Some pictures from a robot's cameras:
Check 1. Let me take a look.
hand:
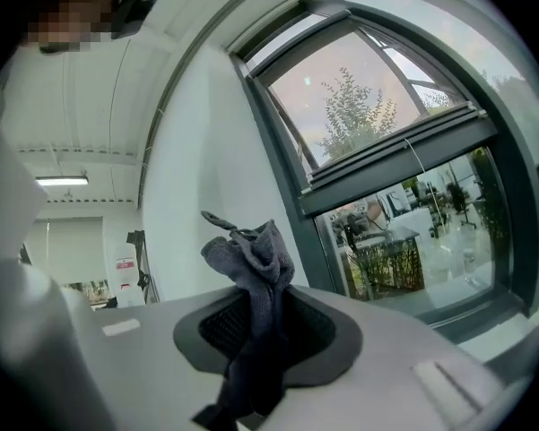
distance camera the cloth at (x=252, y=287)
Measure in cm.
8.7 cm
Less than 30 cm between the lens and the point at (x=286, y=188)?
nope
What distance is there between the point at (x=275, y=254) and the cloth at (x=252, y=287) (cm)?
2.9 cm
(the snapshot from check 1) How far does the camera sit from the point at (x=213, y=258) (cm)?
9.4 cm
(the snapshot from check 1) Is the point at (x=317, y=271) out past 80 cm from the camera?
nope
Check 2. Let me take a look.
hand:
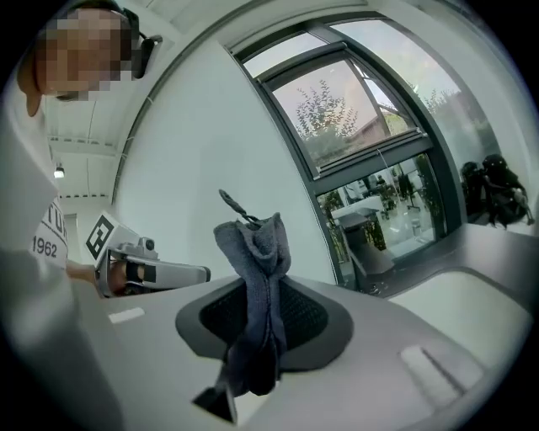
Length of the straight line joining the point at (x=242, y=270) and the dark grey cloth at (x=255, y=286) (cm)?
1.5 cm
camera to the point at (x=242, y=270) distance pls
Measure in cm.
8.6 cm
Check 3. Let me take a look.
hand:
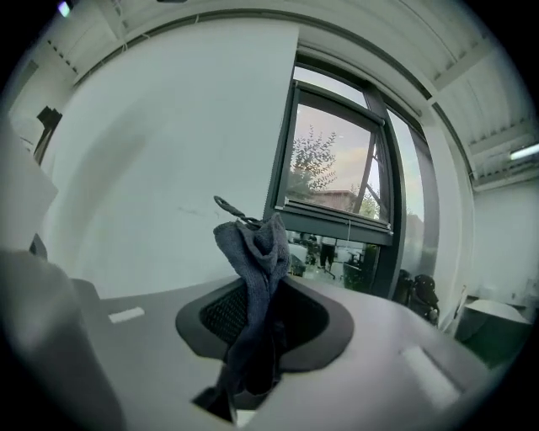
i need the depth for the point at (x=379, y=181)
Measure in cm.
65.2 cm
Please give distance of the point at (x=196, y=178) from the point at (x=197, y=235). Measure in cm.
10.1 cm
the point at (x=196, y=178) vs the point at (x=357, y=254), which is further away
the point at (x=357, y=254)
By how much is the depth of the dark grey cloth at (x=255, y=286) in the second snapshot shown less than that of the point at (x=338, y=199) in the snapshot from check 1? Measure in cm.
29.7 cm
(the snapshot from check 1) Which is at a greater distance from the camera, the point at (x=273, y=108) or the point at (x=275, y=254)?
the point at (x=273, y=108)
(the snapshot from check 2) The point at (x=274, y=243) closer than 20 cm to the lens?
yep
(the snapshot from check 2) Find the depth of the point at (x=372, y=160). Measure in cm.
47.1 cm
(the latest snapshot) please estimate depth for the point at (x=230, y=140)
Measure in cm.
22.3 cm
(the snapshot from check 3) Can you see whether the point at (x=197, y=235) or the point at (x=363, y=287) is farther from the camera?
the point at (x=363, y=287)
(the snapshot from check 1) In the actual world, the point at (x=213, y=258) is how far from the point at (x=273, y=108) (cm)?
68.6 cm
